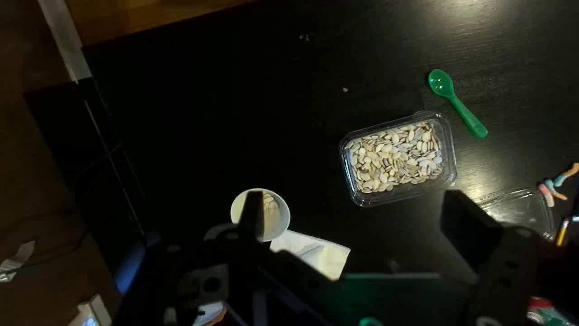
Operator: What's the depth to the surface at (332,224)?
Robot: 0.694 m
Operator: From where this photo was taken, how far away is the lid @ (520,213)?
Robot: 0.642 m
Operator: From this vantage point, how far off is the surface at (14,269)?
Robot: 0.999 m
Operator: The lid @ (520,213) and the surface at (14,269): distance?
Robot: 1.341 m
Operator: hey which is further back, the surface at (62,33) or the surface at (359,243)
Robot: the surface at (62,33)
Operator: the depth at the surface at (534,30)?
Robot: 0.530 m
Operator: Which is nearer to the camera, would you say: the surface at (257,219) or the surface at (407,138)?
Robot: the surface at (257,219)
